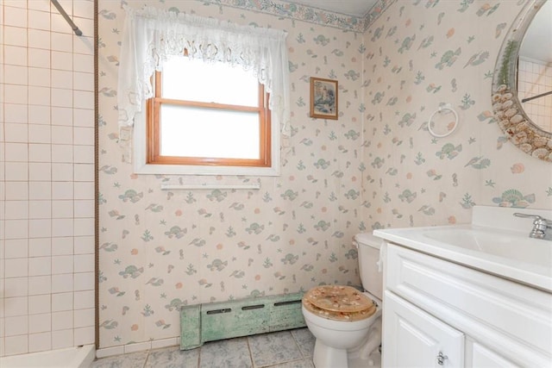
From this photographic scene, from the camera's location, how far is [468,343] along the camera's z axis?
667 mm

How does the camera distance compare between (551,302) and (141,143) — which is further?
(141,143)

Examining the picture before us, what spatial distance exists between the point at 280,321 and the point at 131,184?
53.5 inches

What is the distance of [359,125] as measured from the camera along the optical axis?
6.40 feet

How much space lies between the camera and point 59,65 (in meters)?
1.42

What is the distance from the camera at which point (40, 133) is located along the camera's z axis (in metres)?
1.40

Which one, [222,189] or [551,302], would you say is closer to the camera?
[551,302]

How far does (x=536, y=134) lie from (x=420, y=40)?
849mm

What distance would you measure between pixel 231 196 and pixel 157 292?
782mm

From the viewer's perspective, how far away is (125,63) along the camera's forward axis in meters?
1.49

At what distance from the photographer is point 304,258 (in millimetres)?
1839

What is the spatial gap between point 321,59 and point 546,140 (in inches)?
55.2

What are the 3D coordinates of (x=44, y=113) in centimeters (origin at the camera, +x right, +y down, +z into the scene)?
(-133, -41, 140)

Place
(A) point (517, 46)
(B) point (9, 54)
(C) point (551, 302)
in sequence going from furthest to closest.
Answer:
(B) point (9, 54) → (A) point (517, 46) → (C) point (551, 302)

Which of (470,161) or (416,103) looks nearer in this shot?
(470,161)

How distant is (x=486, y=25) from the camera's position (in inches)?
43.9

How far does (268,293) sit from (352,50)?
1.97 metres

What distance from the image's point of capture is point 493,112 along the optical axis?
1.08 m

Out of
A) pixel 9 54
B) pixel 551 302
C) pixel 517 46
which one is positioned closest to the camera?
pixel 551 302

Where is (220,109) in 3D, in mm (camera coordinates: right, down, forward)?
(-396, -535, 1738)

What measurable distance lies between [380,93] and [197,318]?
198cm

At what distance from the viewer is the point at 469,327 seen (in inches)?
25.9

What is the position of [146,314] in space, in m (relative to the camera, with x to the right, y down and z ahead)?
(-0.83, 0.84, 1.57)
